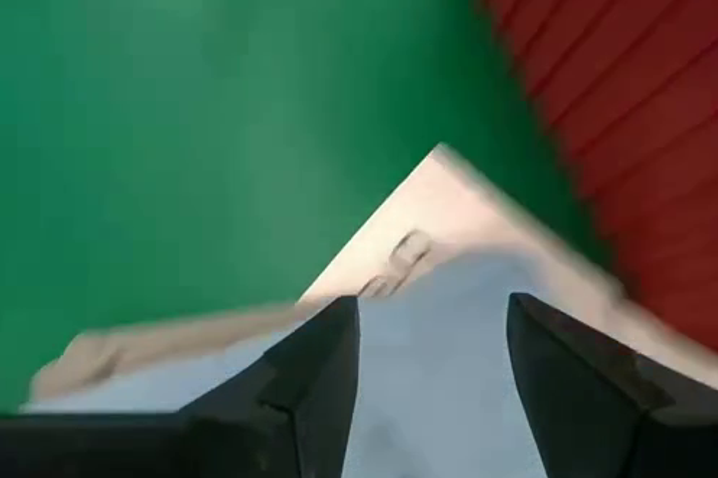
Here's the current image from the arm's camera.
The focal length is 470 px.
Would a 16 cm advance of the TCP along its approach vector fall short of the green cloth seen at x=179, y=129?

Yes

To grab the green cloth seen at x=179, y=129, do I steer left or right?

Left

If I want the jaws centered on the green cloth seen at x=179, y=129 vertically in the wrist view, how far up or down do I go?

2.0 cm up

